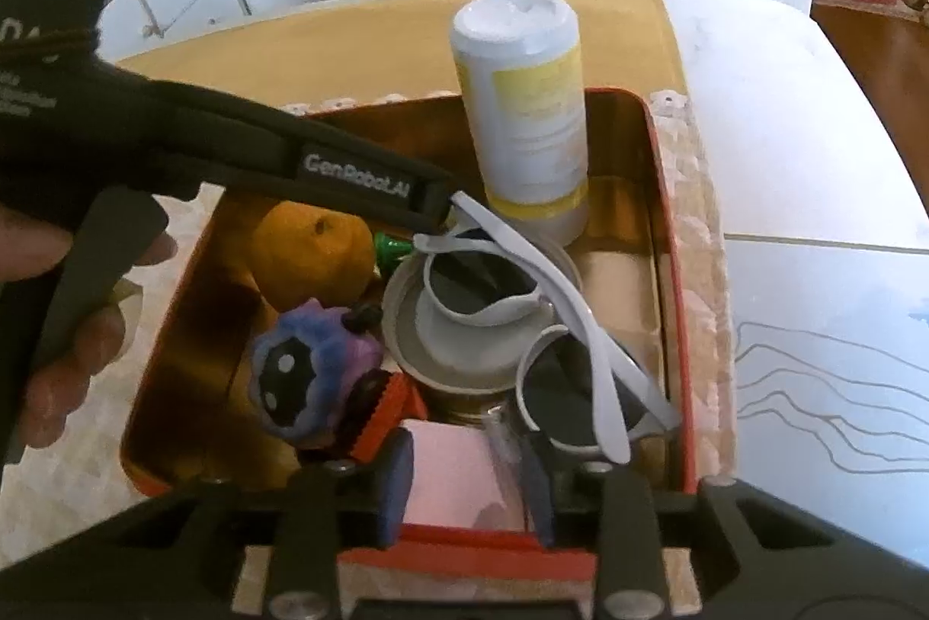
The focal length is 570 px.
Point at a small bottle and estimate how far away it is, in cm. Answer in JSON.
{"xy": [517, 53], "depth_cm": 16.7}
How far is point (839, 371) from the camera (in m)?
0.200
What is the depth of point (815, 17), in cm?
164.6
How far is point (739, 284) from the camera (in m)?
0.233
